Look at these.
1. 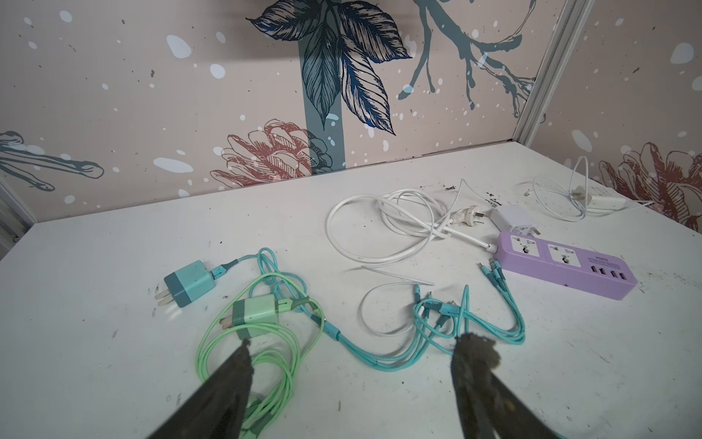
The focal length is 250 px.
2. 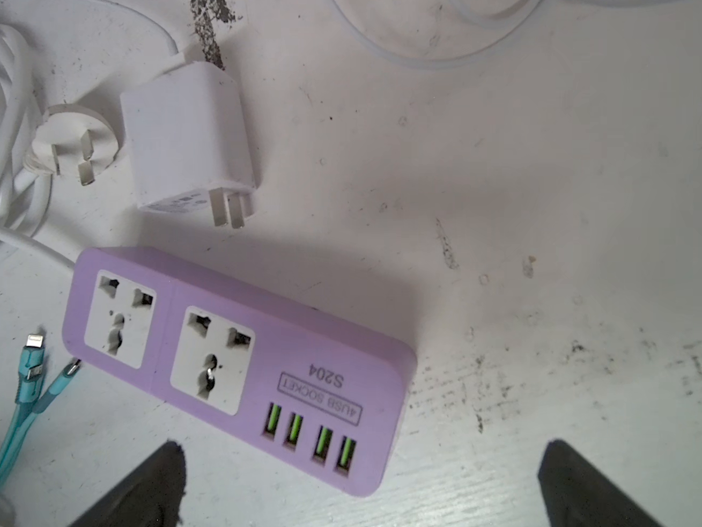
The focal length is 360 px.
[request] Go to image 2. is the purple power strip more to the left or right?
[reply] left
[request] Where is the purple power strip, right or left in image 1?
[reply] right
